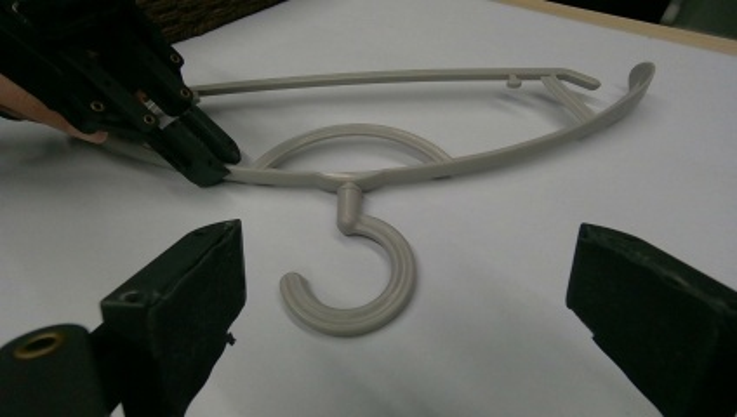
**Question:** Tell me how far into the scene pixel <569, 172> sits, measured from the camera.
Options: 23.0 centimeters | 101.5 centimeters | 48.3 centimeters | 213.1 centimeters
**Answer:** 23.0 centimeters

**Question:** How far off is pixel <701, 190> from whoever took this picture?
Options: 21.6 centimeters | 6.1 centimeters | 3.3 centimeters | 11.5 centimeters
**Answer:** 21.6 centimeters

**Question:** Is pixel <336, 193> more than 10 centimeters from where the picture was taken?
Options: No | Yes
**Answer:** Yes

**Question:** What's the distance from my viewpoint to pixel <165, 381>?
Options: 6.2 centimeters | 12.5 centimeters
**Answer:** 6.2 centimeters

